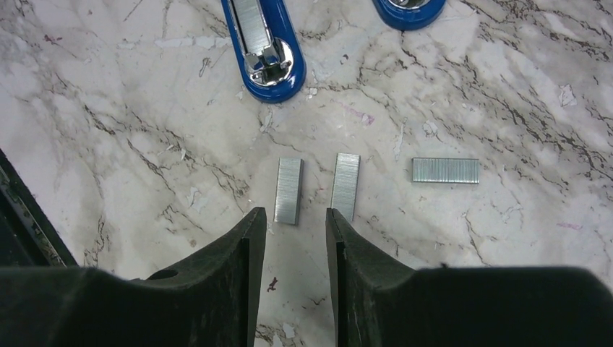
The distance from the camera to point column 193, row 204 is 0.187 m.
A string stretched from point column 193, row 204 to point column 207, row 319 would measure 0.135 m.
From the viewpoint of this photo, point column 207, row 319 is 0.061 m away.
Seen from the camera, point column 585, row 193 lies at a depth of 0.154 m.
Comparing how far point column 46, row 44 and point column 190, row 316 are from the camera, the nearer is point column 190, row 316.
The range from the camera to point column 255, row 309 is 0.114 m.
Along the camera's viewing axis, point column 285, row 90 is 0.174 m out.
